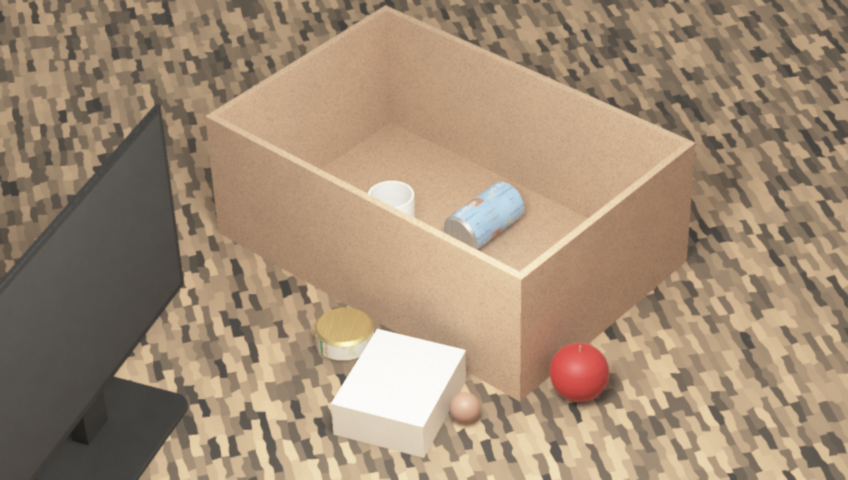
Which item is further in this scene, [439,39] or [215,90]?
[215,90]

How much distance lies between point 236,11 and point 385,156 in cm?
53.9

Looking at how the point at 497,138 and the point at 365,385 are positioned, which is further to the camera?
the point at 497,138

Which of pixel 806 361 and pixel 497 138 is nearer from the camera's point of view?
pixel 806 361

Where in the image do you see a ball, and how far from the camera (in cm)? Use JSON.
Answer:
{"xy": [465, 407], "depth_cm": 264.9}

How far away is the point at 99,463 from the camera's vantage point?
8.593 feet

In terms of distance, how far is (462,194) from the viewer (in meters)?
3.082

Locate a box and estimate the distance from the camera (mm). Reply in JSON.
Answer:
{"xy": [399, 393], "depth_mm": 2641}

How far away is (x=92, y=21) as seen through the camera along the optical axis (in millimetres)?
3521

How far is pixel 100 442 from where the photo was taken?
2651 mm

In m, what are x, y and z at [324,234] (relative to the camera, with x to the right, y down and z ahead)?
(-0.145, -0.008, 2.830)

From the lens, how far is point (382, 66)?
316.1 cm

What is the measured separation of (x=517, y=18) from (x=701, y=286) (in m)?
0.797

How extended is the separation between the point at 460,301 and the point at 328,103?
1.778 feet

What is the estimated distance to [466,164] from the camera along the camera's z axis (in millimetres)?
3144

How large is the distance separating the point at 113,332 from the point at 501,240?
661 millimetres

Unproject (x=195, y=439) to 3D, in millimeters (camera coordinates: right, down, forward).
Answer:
(-313, 273, 2665)

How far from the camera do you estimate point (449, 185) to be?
10.174 ft

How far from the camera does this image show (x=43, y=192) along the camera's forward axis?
3118 millimetres
